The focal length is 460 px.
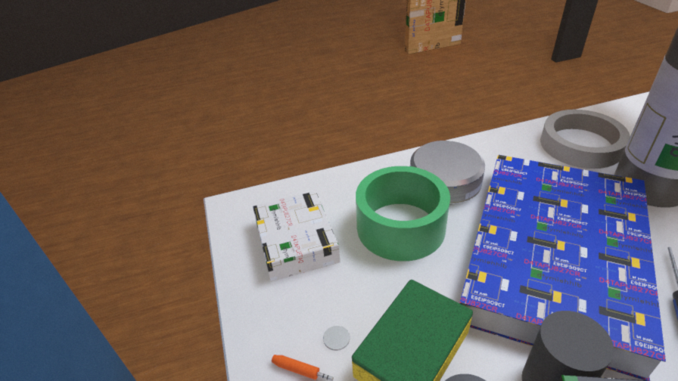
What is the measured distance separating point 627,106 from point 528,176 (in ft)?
0.905

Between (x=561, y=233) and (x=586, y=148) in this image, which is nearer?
(x=561, y=233)

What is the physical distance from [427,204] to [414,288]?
0.132m

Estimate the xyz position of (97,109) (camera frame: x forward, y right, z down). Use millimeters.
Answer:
(2263, -1197, -399)

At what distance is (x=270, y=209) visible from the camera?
1.612 feet

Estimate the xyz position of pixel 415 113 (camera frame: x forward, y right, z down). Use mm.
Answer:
(2071, 348, -352)

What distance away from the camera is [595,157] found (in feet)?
1.783

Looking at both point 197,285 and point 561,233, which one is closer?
point 561,233

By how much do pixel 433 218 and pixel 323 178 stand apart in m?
0.176

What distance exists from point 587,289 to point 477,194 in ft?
0.561

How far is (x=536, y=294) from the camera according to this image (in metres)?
0.386

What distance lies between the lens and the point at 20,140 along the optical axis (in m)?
2.085

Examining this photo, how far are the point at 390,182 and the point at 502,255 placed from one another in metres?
0.143

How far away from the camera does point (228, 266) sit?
18.52 inches

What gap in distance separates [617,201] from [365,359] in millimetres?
310

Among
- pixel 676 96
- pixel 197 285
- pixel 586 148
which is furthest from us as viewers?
pixel 197 285

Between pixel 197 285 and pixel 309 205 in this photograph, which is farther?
pixel 197 285

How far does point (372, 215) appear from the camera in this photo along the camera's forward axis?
17.55 inches

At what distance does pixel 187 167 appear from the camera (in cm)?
185.9

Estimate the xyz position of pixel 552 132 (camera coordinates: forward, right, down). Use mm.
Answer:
(574, 269, -73)

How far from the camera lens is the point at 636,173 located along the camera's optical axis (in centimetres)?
49.5

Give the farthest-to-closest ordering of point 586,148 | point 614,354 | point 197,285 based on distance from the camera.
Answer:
1. point 197,285
2. point 586,148
3. point 614,354

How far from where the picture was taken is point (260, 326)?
0.415 m
